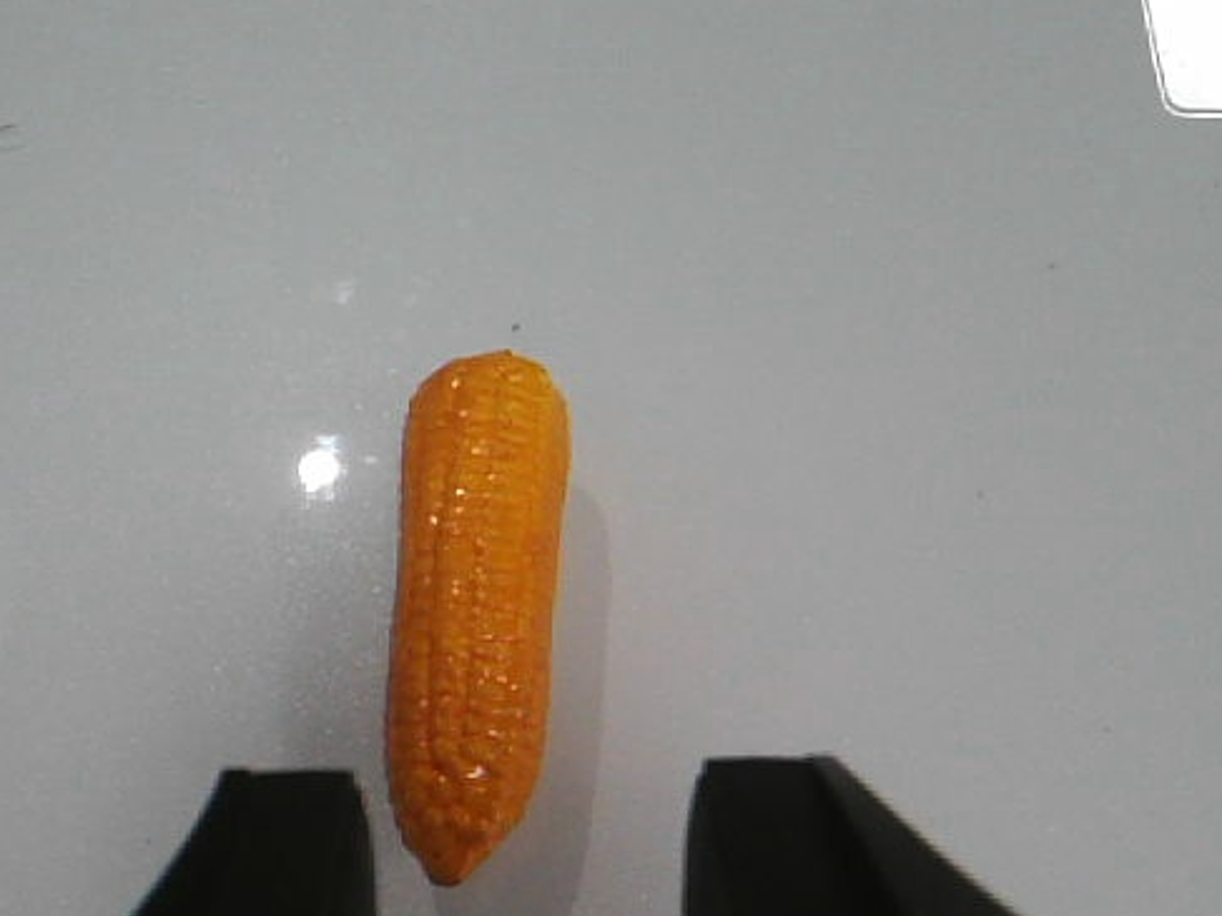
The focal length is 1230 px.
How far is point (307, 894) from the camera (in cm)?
9.2
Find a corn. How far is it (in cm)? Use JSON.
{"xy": [488, 422], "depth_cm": 31.1}
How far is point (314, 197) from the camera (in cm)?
41.1
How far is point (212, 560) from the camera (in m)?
0.350
